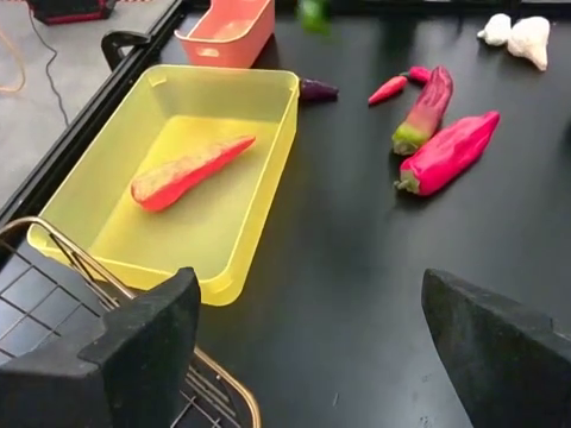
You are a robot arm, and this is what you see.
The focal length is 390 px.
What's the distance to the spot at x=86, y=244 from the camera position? 14.8 in
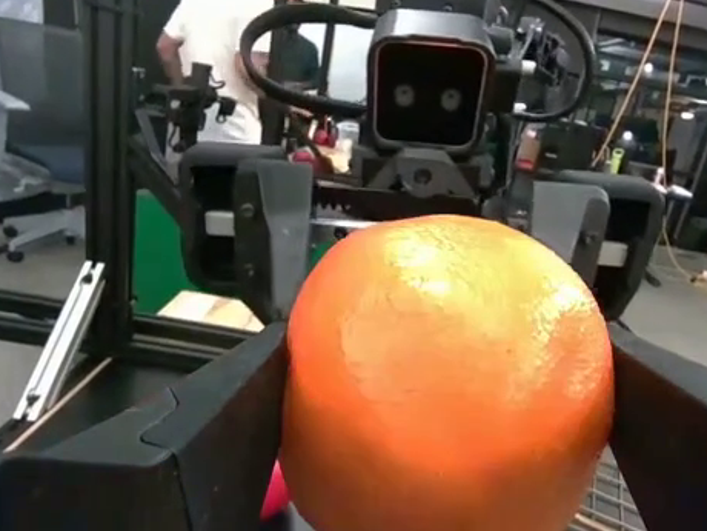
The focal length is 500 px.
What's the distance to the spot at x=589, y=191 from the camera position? 6.7 in
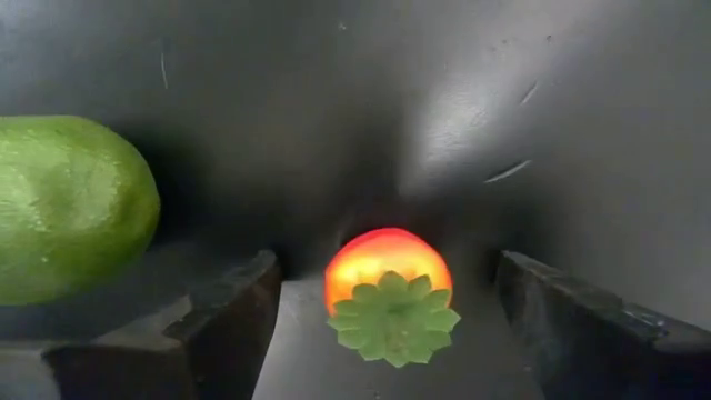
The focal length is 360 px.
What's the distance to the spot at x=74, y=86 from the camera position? 4.0 in
